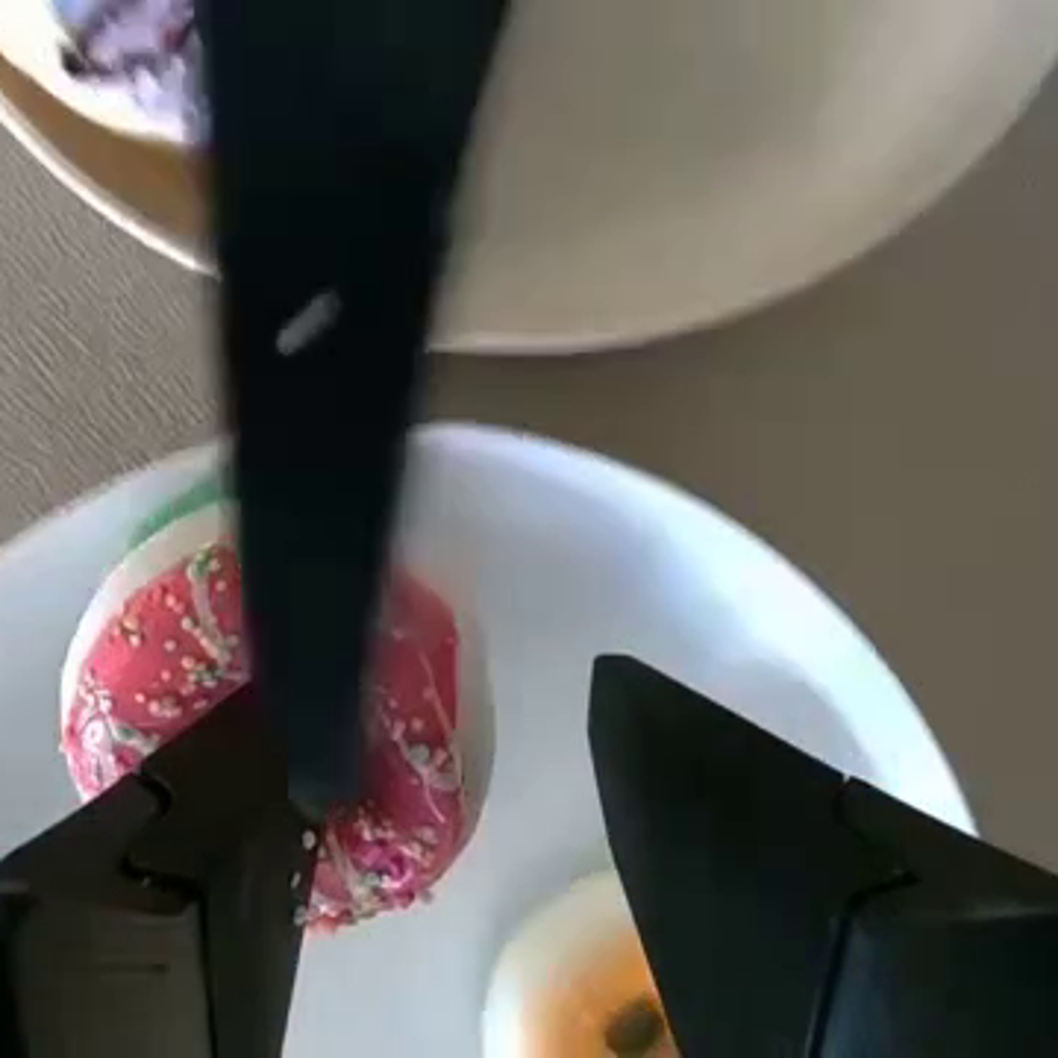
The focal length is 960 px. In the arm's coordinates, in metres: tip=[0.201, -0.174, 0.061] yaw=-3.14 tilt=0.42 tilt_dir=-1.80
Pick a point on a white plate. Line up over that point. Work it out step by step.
White plate: at (612, 568)
Where the gripper would land: (477, 704)
Offset right in the image ≈ 0.033 m
Offset up in the image ≈ 0.017 m
Image right, in the arm's axes = (cos(yaw), sin(yaw)) = (cos(-3.14), sin(-3.14)) = (-1.000, -0.002)
Image up, in the arm's axes = (-sin(yaw), cos(yaw)) = (0.002, -1.000)
Move = offset right × image right + offset up × image up = 0.033 × (-1.000, -0.002) + 0.017 × (0.002, -1.000) = (-0.033, -0.017) m
Target = tip + move = (0.201, -0.174) + (-0.033, -0.017) = (0.168, -0.191) m
Length of the move = √((-0.033)² + (-0.017)²) = 0.037 m
Lined up to begin with (within 0.02 m)? 0.037 ≥ 0.02, so no
